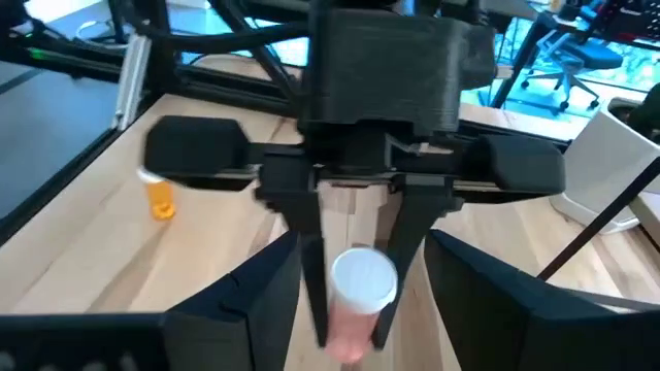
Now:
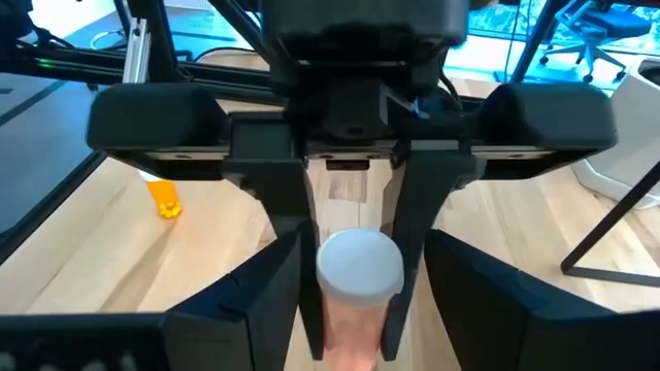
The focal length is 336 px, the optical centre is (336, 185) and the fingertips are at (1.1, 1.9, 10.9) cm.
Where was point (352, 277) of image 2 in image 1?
[356, 288]
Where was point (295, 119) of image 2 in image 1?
[314, 154]
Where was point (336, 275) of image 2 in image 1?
[344, 285]
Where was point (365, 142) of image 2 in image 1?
[369, 174]
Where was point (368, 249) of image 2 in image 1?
[370, 265]
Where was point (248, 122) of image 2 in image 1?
[275, 155]
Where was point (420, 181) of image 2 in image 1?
[413, 210]
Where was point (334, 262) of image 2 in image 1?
[343, 275]
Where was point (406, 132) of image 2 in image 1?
[403, 168]
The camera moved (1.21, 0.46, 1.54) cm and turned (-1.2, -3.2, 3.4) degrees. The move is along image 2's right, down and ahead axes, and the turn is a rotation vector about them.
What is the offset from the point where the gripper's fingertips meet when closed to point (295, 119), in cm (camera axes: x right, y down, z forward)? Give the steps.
Same point in image 1: (314, 154)
Lens distortion: small
Corrected for the turn = (314, 154) rotated by (1.2, 3.2, -3.4) degrees = (331, 148)
Parallax in x = 331 − 295 = 36 px
Pixels from centre = 331 − 336 = -5 px
Depth = (focal length × move right − pixels from centre × move ahead) ÷ parallax = (336 × 1.21 − (-5) × 1.54) ÷ 36 = (406.56 − (-7.7)) ÷ 36 = 414.26 ÷ 36 = 11.5 cm
Right of the camera = (x − centre x) × depth ÷ focal length = (295 − 336) × 11.5 ÷ 336 = -1.4 cm
Down from the camera = (y − centre y) × depth ÷ focal length = (119 − 185) × 11.5 ÷ 336 = -2.3 cm
From the fingertips = (right, down, depth) − fingertips = (-1.4, -2.3, 11.5) − (1.1, 1.9, 10.9) = (-2.5, -4.2, 0.6) cm
Between the fingers? no
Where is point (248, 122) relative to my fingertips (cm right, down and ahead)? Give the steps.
Same point in image 1: (275, 155)
Lens distortion: small
Corrected for the turn = (275, 155) rotated by (1.2, 3.2, -3.4) degrees = (292, 151)
Parallax in x = 292 − 248 = 44 px
Pixels from centre = 292 − 336 = -44 px
Depth = (focal length × move right − pixels from centre × move ahead) ÷ parallax = (336 × 1.21 − (-44) × 1.54) ÷ 44 = (406.56 − (-67.76)) ÷ 44 = 474.32 ÷ 44 = 10.8 cm
Right of the camera = (x − centre x) × depth ÷ focal length = (248 − 336) × 10.8 ÷ 336 = -2.8 cm
Down from the camera = (y − centre y) × depth ÷ focal length = (122 − 185) × 10.8 ÷ 336 = -2.0 cm
From the fingertips = (right, down, depth) − fingertips = (-2.8, -2.0, 10.8) − (1.1, 1.9, 10.9) = (-3.9, -3.9, -0.1) cm
Between the fingers? no
